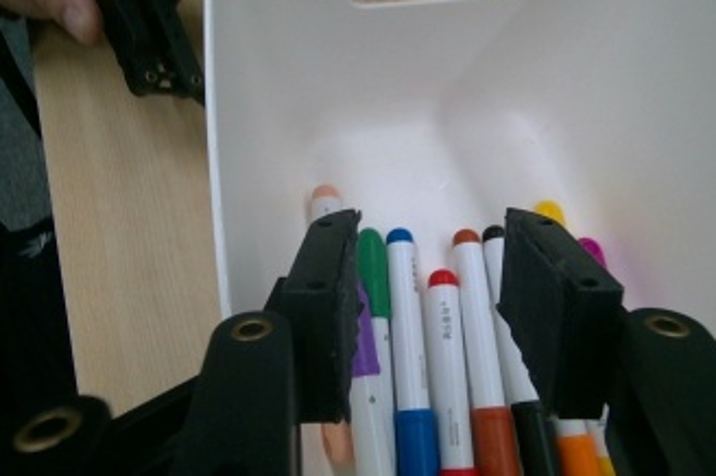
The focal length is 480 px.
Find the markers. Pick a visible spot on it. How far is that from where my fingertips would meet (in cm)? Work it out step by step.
Where the fingertips would meet: pixel (429, 241), depth: about 11.2 cm
Markers: pixel (444, 354), depth: about 21.7 cm
Ahead = object depth - fingertip depth = 21.7 - 11.2 = 10.5 cm
Right of the fingertips: about 1.5 cm
Down from the fingertips: about 5.8 cm
Distance = sqrt(ahead^2 + right^2 + down^2) = sqrt(10.5^2 + 1.5^2 + 5.8^2) = 12.1 cm
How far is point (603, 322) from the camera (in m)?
0.07
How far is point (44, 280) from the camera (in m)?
0.31
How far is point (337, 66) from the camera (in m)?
0.24
